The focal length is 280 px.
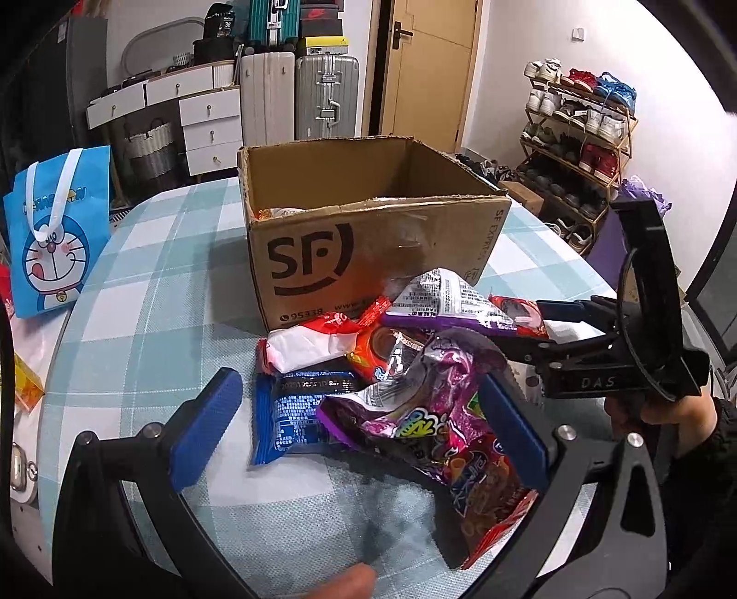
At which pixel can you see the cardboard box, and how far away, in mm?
[368,258], 198 mm

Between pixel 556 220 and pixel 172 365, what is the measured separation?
1895 millimetres

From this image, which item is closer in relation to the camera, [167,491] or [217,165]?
[167,491]

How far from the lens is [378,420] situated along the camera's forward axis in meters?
0.135

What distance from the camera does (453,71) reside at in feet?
5.842

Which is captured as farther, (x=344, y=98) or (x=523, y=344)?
(x=344, y=98)

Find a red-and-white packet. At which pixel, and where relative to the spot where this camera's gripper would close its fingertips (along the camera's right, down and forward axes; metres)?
[308, 341], offset (-0.032, -0.002, 0.045)

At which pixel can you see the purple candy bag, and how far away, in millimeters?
[428,414], 123 millimeters

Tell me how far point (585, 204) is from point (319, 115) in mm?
1619

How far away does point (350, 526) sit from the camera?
0.125 metres

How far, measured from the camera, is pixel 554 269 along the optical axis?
1.095ft

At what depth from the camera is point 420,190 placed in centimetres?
31.9

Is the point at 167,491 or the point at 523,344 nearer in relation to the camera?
the point at 167,491

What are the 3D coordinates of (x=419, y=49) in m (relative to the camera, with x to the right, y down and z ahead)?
(0.447, -1.806, 1.527)

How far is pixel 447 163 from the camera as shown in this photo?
0.874 ft

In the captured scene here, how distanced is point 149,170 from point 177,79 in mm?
589

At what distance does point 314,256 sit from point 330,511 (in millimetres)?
162

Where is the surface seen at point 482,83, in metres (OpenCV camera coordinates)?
(1.100, -1.865, 1.889)

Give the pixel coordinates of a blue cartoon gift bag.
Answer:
(55, 230)

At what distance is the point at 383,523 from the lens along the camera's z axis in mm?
128

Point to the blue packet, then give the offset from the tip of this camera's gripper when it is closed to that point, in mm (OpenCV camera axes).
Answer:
[295, 414], offset (-38, 39, 22)

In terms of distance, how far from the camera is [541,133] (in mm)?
1276
